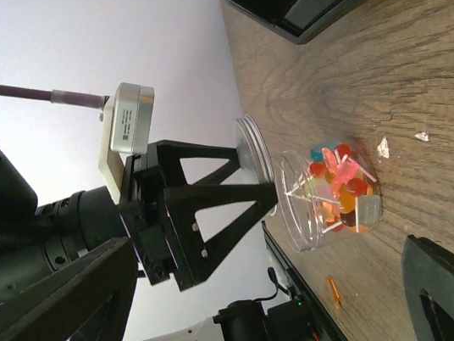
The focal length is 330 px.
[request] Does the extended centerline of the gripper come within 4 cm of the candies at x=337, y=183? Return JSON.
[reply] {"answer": false}
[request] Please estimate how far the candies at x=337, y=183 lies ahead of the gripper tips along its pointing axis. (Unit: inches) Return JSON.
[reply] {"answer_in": 5.7}
